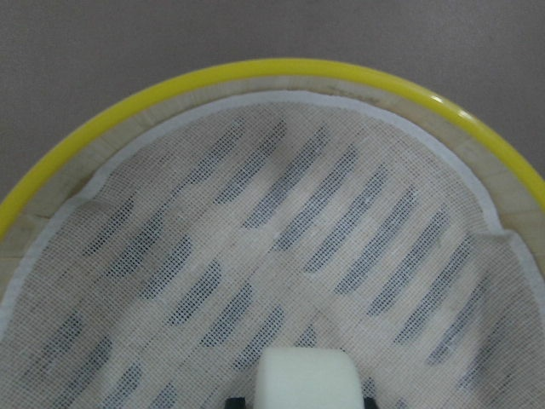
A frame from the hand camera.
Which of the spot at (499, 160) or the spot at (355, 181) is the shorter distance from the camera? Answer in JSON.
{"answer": "spot at (499, 160)"}
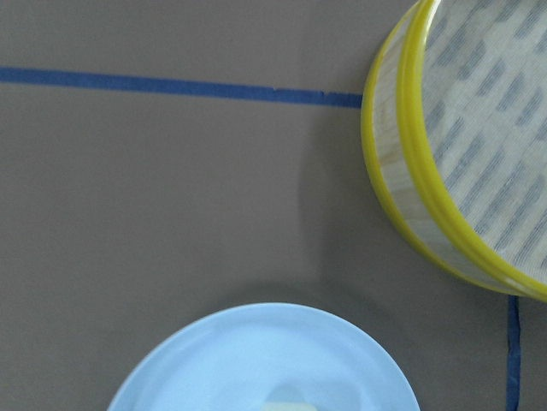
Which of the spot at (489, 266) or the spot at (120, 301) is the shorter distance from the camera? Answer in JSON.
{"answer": "spot at (489, 266)"}
